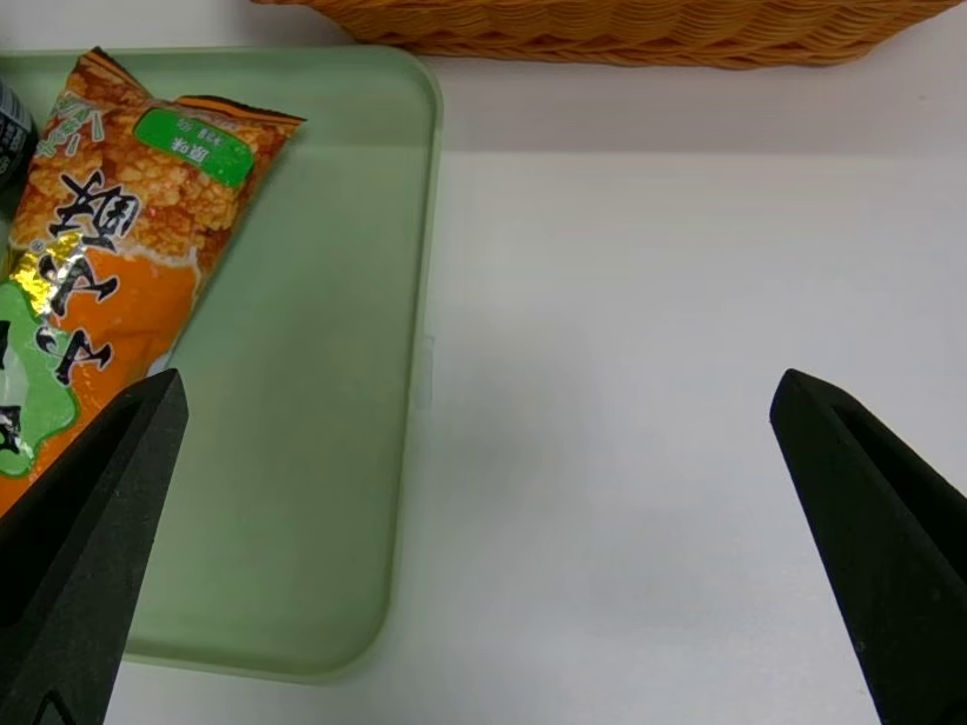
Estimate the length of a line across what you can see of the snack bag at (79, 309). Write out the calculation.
True span ≈ 6.6 cm
Opposite edges: (8, 269), (168, 359)
Apparent span = √((168 − 8)² + (359 − 269)²) = 184 px
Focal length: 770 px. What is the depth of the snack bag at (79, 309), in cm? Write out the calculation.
Distance from the camera = focal length × true span ÷ apparent span = 770 × 6.6 ÷ 184 = 27.6 cm
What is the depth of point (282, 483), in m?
0.31
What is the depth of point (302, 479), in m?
0.31
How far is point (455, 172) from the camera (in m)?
0.33
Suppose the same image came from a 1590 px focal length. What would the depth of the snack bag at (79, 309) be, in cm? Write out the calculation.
Distance from the camera = focal length × true span ÷ apparent span = 1590 × 6.6 ÷ 184 = 57.0 cm
